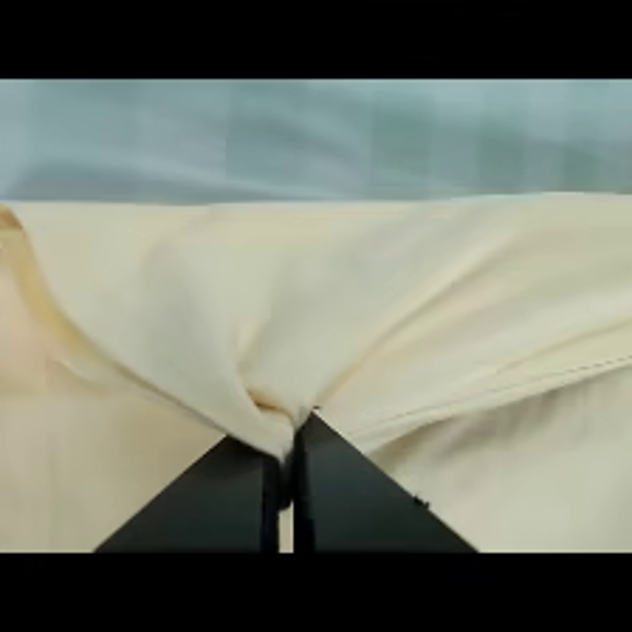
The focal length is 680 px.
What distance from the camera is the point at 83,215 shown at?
242mm

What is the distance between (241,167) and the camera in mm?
281

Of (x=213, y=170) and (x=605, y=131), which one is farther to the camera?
(x=605, y=131)

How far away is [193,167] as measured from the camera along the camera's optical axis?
0.269 metres

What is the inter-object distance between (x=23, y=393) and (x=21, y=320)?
0.98 inches

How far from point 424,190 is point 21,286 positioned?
0.202 meters

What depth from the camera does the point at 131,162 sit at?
0.254 m

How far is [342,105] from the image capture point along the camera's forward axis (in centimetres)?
30.9

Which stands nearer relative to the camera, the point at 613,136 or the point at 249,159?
the point at 249,159

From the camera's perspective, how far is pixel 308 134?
300mm

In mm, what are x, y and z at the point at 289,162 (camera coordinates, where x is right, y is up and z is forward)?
(-2, 72, 295)

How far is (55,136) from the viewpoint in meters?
0.238

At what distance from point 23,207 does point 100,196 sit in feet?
0.093

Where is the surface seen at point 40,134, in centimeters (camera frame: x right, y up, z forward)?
(-8.8, 6.7, 23.5)

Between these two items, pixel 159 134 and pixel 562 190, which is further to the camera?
pixel 562 190

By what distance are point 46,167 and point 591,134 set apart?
1.095 feet

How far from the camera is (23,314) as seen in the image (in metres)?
0.230

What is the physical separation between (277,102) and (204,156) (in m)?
0.044

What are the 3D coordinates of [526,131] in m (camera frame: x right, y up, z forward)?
(0.132, 0.111, 0.385)

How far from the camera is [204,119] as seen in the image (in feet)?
0.887

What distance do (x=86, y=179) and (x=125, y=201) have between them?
1.7cm
